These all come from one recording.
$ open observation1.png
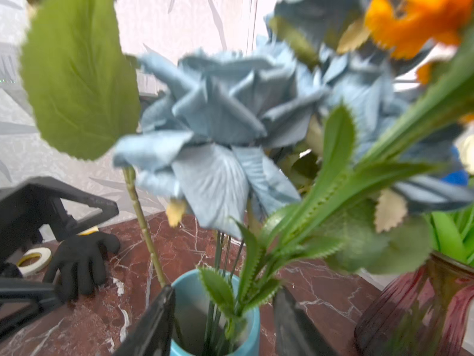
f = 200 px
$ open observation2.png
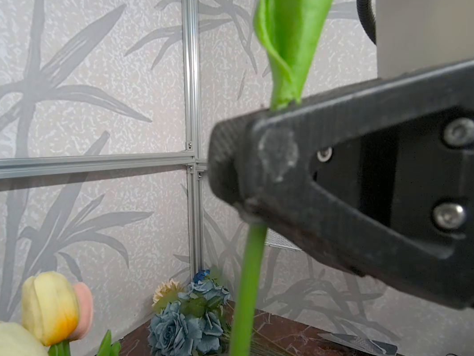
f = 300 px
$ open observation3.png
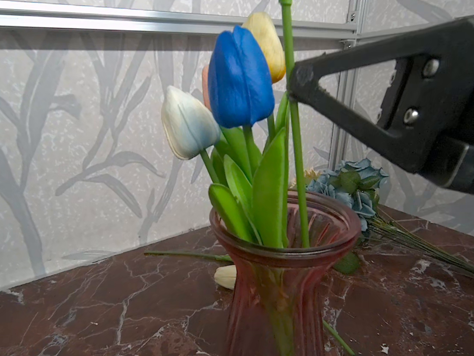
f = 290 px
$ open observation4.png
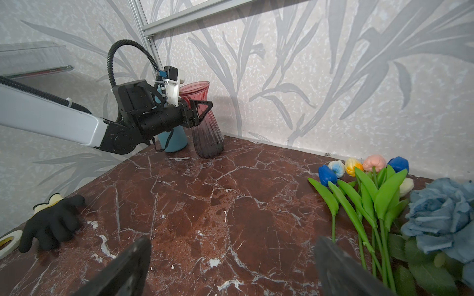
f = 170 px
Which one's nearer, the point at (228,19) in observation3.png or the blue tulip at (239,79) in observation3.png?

The blue tulip at (239,79) in observation3.png.

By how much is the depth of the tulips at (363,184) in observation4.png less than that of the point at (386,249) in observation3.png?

261 mm.

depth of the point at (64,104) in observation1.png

83 mm.

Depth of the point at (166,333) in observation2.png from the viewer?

551 mm.

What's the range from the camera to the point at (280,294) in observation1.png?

86 mm.

